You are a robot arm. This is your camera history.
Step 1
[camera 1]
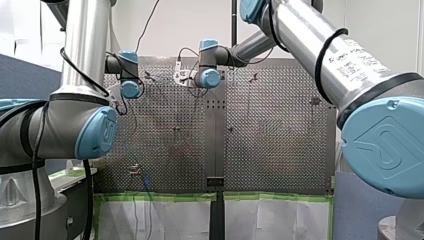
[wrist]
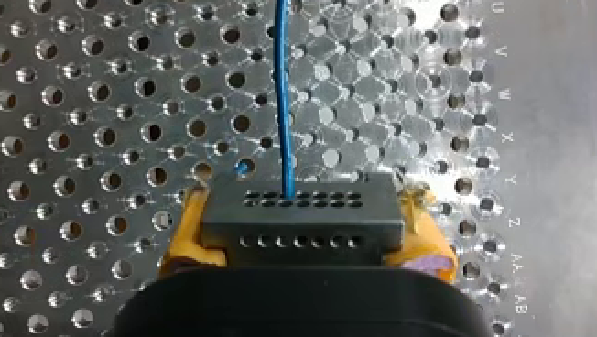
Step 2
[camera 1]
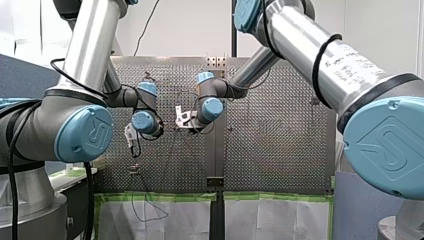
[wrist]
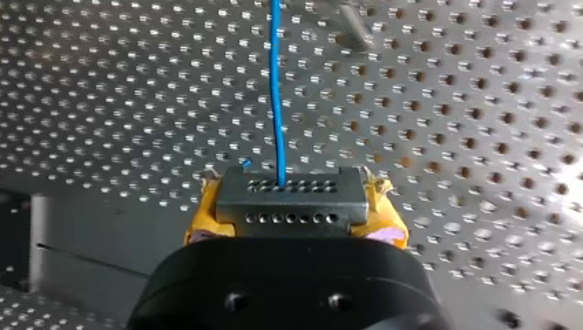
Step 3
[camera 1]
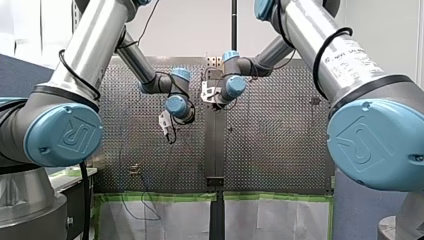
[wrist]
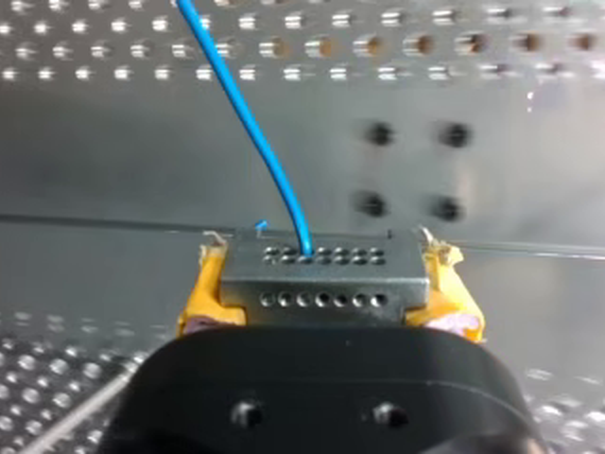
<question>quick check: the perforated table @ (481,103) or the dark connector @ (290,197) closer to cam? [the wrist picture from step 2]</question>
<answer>the dark connector</answer>
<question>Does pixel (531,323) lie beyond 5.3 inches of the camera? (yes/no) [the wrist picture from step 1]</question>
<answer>yes</answer>
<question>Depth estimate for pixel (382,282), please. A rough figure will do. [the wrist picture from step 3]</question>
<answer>5 inches</answer>
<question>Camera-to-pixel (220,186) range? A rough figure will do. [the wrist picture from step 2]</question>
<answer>5 inches</answer>
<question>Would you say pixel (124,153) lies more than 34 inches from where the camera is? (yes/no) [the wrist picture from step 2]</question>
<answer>no</answer>
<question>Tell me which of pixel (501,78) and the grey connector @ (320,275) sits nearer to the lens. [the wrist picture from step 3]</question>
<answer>the grey connector @ (320,275)</answer>
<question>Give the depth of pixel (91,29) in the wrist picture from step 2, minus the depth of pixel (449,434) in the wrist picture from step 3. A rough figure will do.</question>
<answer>11 inches</answer>
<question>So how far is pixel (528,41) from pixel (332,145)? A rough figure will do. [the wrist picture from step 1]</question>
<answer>4 inches</answer>
